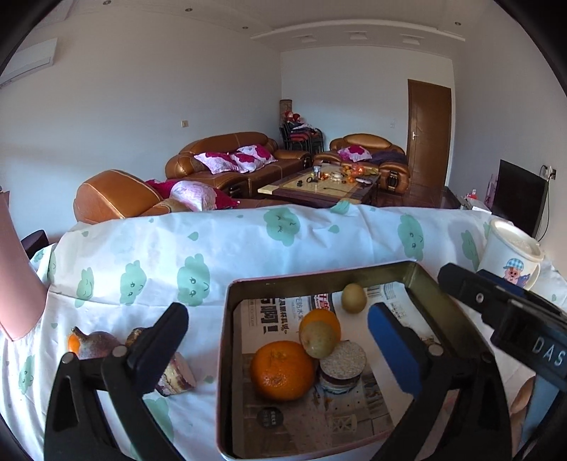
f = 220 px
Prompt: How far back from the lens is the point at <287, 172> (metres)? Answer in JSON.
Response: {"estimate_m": 2.884}

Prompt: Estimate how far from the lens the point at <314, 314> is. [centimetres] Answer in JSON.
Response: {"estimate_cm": 17.3}

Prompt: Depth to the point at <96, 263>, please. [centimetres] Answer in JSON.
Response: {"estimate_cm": 23.6}

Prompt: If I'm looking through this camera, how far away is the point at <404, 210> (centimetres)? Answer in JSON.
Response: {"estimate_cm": 27.7}

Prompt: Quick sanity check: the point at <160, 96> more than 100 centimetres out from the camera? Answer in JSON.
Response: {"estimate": true}

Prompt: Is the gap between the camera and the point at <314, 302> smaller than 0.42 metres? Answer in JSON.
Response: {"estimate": true}

